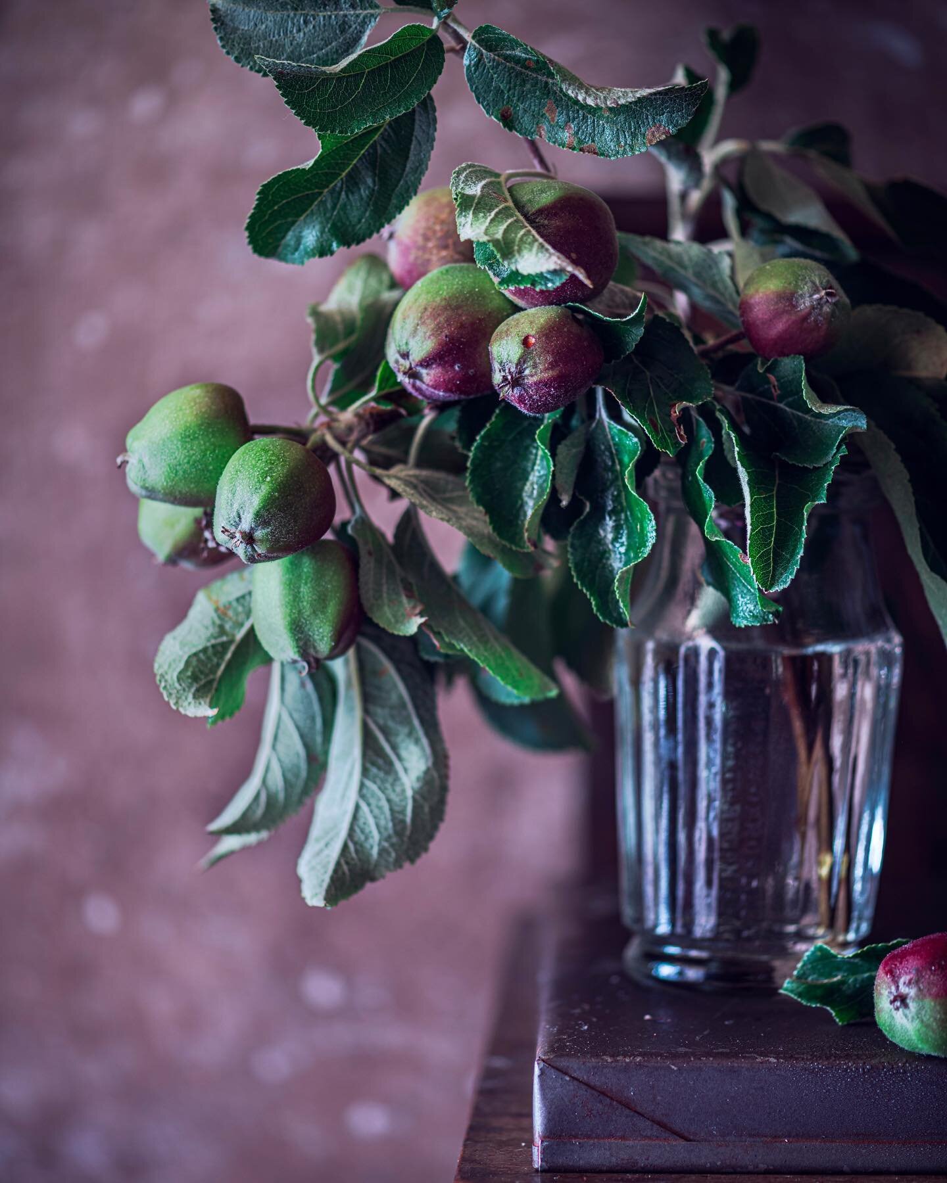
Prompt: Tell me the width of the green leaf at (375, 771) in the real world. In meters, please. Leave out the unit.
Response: 0.035

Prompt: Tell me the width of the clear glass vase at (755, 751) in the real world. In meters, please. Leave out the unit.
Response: 0.083

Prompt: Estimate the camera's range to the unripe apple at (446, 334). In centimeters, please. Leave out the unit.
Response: 42.2

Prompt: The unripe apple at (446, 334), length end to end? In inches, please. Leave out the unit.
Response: 1.5

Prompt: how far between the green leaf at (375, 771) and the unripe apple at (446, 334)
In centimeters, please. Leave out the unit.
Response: 13.6

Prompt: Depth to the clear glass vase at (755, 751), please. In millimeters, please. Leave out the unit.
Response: 484

